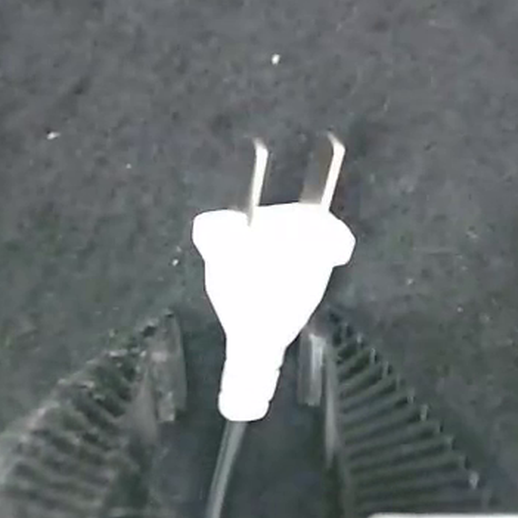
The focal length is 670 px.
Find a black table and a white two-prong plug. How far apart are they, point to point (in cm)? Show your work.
Black table: pixel (517, 78), depth ≈ 11.2 cm
White two-prong plug: pixel (272, 270), depth ≈ 11.2 cm
Offset across the image ≈ 5.2 cm
Depth offset = 11.2 - 11.2 = 0.0 cm
Total distance = √(offset across the image² + depth offset²) = √(5.2² + 0.0²) = 5.2 cm
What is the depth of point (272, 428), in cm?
12.7
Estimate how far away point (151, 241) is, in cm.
11.6
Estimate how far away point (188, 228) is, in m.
0.116
